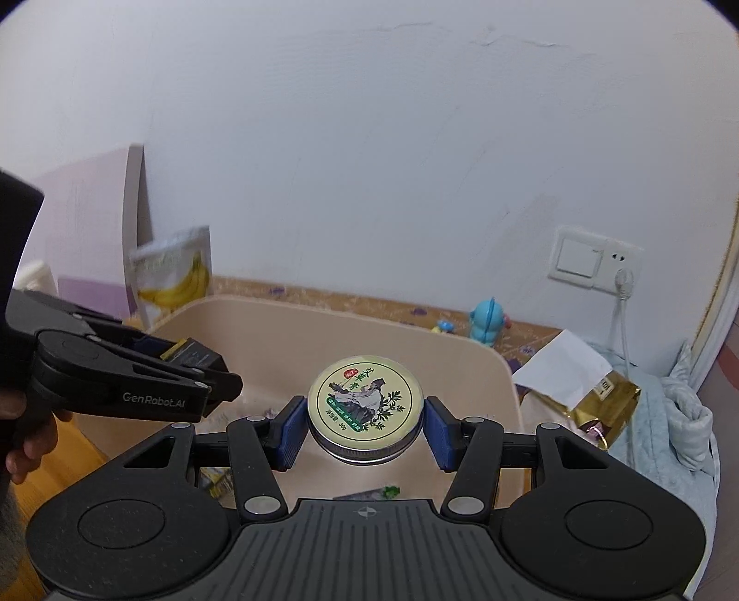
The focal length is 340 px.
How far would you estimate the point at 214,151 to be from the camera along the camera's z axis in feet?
1.711

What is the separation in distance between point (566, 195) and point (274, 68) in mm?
501

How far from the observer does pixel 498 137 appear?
0.421 m

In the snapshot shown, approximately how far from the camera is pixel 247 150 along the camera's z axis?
0.511 metres

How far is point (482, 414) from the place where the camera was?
27.3 cm

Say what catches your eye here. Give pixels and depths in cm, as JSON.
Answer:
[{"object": "black box", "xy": [191, 356], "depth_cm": 20.8}, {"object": "round tin", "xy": [364, 401], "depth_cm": 12.5}, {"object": "gold packet", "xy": [600, 402], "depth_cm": 28.1}]

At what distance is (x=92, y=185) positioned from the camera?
21.28 inches

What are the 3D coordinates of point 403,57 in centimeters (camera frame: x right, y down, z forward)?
(5.5, -38.8, 38.9)

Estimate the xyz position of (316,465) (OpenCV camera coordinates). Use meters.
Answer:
(-0.046, 0.129, 0.298)

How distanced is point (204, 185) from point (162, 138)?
0.152m

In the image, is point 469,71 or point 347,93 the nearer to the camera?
point 469,71

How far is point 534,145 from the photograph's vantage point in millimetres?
412

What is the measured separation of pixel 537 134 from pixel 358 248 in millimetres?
342

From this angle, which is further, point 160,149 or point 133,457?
point 160,149

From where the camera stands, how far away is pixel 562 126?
0.383 metres

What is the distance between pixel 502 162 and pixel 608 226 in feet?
0.670

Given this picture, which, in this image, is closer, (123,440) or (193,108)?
(123,440)

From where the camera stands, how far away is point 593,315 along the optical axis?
1.678 ft
